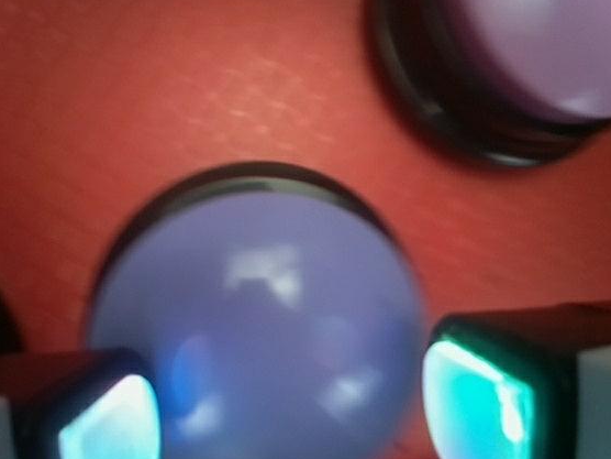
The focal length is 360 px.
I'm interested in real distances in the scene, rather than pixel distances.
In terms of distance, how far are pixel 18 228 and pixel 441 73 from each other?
11.8 cm

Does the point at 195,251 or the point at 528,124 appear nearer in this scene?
the point at 195,251

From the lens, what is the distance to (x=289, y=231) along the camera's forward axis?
7.2cm

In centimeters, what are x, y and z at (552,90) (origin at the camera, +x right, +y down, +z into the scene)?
(5.8, -3.2, 8.2)

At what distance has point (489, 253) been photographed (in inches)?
4.69

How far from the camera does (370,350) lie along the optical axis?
0.07 meters

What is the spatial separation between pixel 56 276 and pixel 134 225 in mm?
26

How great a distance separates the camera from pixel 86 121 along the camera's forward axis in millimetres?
95

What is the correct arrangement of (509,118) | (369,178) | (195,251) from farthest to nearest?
(369,178), (509,118), (195,251)

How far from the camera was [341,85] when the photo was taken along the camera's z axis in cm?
10.8

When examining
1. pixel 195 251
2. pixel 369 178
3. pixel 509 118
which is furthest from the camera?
pixel 369 178

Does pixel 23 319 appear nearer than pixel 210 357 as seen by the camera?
No

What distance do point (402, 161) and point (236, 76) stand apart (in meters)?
0.06

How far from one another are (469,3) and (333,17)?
0.04 m

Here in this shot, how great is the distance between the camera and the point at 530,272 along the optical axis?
0.12 meters

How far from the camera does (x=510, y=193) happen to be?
0.12m

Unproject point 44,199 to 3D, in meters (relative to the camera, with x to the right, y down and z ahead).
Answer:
(-0.071, -0.008, 0.094)

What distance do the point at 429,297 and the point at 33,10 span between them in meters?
0.14

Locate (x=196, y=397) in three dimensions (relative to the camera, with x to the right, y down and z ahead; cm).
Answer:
(-2.1, 3.3, 6.9)

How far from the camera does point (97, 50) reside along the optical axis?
9.5 cm

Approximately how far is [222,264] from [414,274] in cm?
6.8

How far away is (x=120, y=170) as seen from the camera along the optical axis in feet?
0.32

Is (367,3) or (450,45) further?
(367,3)
